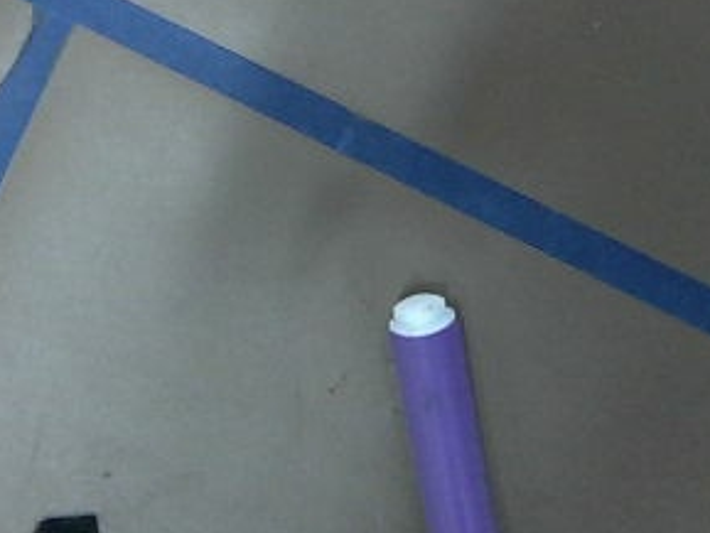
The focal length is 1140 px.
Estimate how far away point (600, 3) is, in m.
0.252
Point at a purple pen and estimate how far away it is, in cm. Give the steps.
Position in the image: (426, 330)
Edges: (426, 511), (491, 499)
Apparent size = √((491 - 426)² + (511 - 499)²) = 66 px
Real size ≈ 1.5 cm
Depth = focal length · real size / apparent size = 1140 · 1.5 / 66 = 25.9 cm
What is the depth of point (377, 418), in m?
0.266
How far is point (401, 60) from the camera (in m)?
0.255
